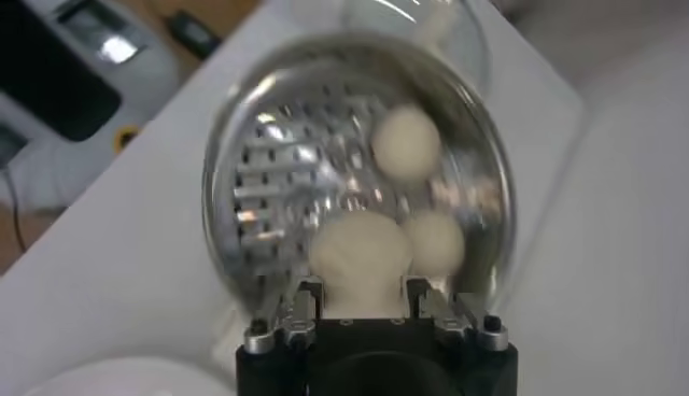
Point [392, 186] is at a depth of 15 inches.
The z-distance from the camera to point [190, 339] is 17 inches.
The real-world distance between point [209, 90] and point [525, 229] is approximately 22 inches.
Relative to the camera, point [525, 229] sits at a depth of 24 inches.
From the lens, point [449, 152] is about 16 inches away.
The depth of point [474, 243] is 14 inches.
The straight-line distance between point [392, 186] and point [474, 243] is 4 inches.
